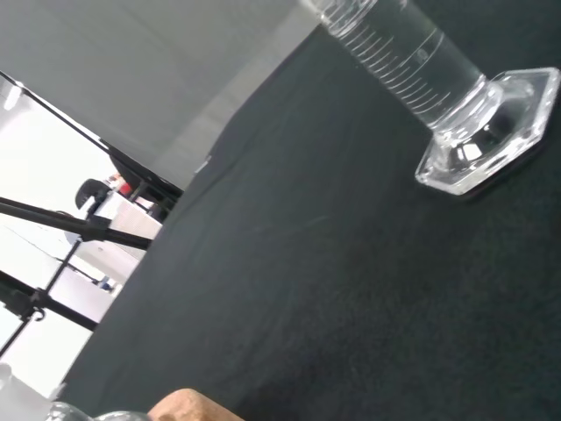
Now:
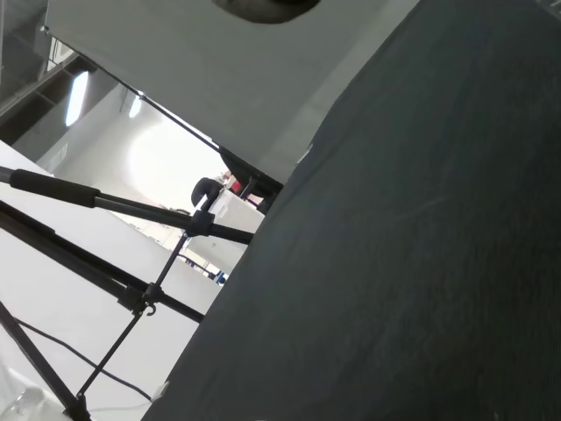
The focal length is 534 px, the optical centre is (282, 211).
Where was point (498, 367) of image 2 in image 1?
[355, 338]
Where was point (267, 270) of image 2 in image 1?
[169, 274]
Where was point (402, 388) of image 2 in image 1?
[291, 359]
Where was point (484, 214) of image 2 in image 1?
[353, 231]
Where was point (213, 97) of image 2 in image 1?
[105, 98]
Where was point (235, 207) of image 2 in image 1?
[124, 211]
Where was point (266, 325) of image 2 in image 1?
[172, 323]
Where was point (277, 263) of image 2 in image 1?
[179, 268]
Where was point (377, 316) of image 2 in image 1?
[272, 309]
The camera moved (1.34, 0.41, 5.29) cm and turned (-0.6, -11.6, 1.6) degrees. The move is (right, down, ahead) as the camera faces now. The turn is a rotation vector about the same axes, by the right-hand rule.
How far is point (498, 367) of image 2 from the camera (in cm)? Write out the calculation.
Match in image 1: (355, 338)
Lens distortion: small
Corrected for the turn = (355, 338) rotated by (0.6, 11.6, -1.6) degrees = (473, 335)
Parallax in y = 335 - 367 = -32 px
Pixels from centre = 335 - 211 = 124 px
Depth = (focal length * move down - pixels from centre * move ahead) / parallax = (534 * 0.41 - 124 * 5.29) / (-32) = (218.94 - 655.96) / (-32) = -437.02 / (-32) = 13.7 cm
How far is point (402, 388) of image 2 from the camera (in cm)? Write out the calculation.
Match in image 1: (291, 359)
Lens distortion: small
Corrected for the turn = (291, 359) rotated by (0.6, 11.6, -1.6) degrees = (405, 355)
Parallax in y = 355 - 388 = -33 px
Pixels from centre = 355 - 211 = 144 px
Depth = (focal length * move down - pixels from centre * move ahead) / parallax = (534 * 0.41 - 144 * 5.29) / (-33) = (218.94 - 761.76) / (-33) = -542.82 / (-33) = 16.4 cm
